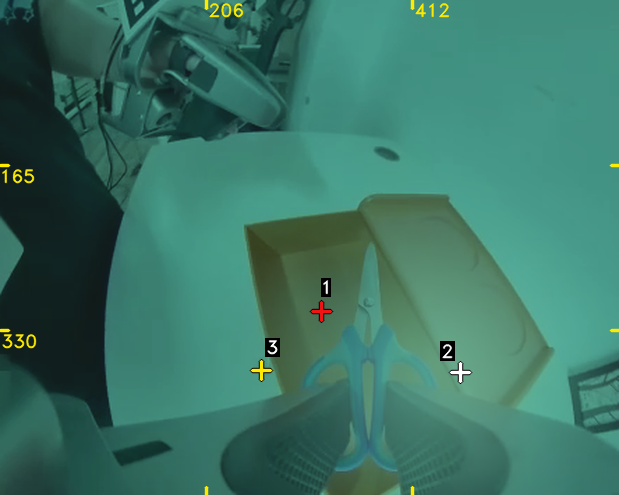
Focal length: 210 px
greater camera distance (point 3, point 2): point 3
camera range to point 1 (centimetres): 22.5
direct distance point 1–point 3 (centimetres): 8.6
